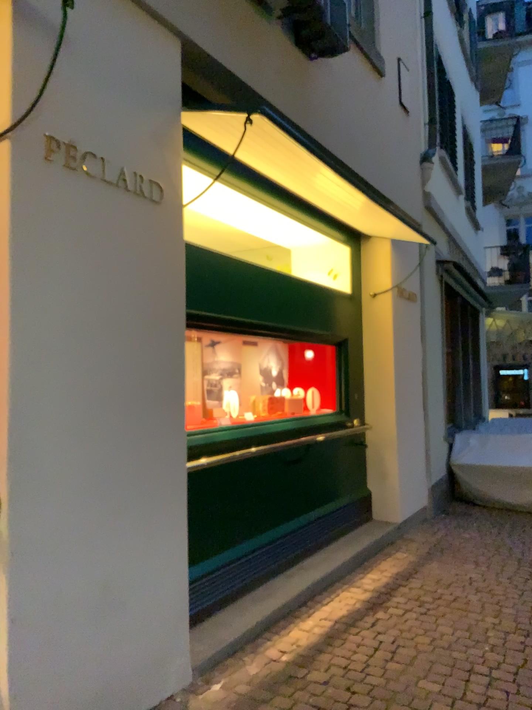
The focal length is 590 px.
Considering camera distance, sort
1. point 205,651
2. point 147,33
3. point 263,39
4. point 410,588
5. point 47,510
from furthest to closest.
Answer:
point 410,588, point 263,39, point 205,651, point 147,33, point 47,510

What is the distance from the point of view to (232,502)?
12.5 ft

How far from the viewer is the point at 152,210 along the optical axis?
2.75m

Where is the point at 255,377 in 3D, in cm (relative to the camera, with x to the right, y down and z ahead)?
(-8, 24, 484)

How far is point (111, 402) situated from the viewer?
8.10ft

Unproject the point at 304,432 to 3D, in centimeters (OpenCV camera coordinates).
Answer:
(32, 69, 477)

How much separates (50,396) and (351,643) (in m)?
2.17

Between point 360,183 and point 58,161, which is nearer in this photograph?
point 58,161

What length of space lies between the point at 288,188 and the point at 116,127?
176 cm

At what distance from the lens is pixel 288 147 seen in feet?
10.7

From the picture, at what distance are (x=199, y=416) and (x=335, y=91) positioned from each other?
2711 mm

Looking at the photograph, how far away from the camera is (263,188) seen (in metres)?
4.23

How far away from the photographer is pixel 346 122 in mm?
4750

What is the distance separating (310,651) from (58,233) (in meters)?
2.44

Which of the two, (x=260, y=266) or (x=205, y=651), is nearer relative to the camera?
(x=205, y=651)

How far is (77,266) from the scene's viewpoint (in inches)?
92.1

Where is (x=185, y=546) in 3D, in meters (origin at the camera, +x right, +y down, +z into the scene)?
(-0.39, 0.98, 2.94)

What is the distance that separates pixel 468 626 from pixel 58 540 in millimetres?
2547

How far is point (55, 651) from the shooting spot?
216cm

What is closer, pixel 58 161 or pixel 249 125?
pixel 58 161

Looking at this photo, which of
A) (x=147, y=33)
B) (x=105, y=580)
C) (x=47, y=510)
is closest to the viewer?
(x=47, y=510)

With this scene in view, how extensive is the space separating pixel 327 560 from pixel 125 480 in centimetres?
243

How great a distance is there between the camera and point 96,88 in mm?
2465
